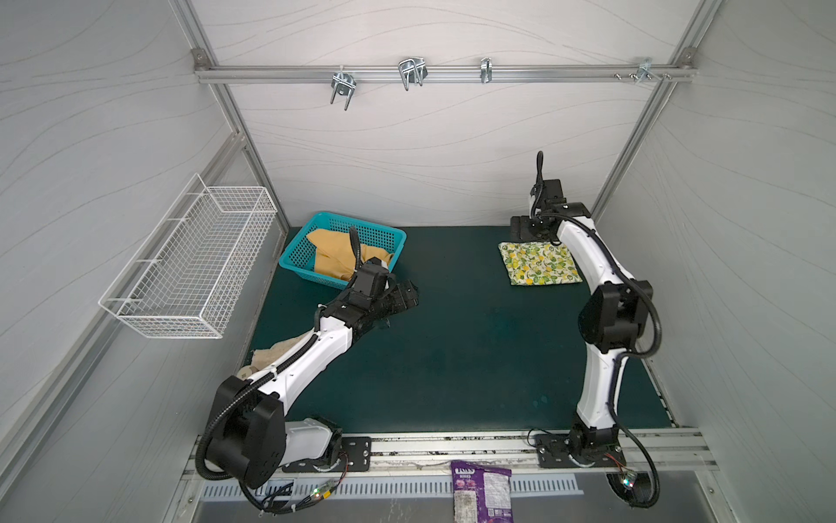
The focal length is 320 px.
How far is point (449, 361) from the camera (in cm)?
89.5
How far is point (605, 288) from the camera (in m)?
0.550
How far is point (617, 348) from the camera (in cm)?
59.6
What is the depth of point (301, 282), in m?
1.074
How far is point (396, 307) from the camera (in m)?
0.752
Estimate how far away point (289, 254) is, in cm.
103.0
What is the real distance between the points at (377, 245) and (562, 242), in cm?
66.1
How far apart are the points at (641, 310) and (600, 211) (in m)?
0.745
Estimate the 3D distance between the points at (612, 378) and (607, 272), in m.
0.206
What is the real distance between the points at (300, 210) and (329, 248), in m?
0.227
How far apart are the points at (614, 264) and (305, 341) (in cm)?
55.5
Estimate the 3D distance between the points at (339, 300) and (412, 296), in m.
0.185
